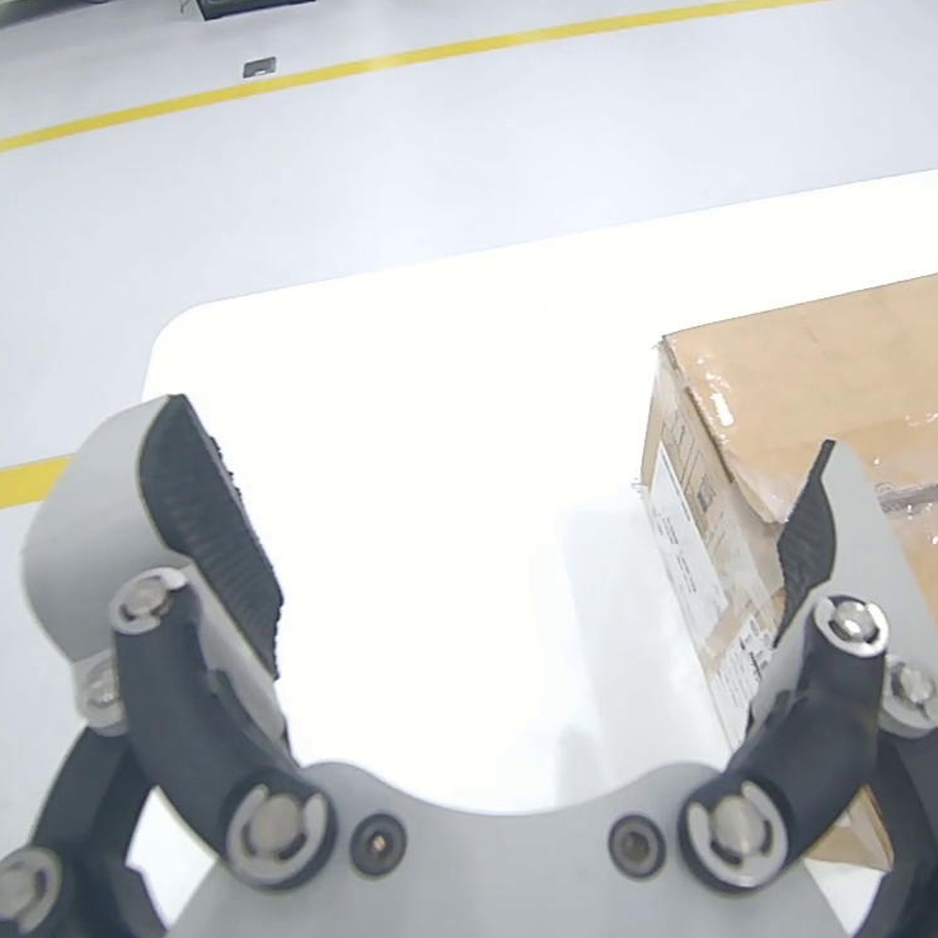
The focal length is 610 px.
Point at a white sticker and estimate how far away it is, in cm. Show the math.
Pixel: (703, 600)
Opposite edges: (654, 469), (713, 628)
Apparent size = √((713 - 654)² + (628 - 469)²) = 170 px
Real size ≈ 10.2 cm
Distance = focal length × real size / apparent size = 610 × 10.2 / 170 = 36.6 cm
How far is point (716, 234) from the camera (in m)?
0.591
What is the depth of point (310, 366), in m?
0.538
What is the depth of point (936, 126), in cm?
172.3
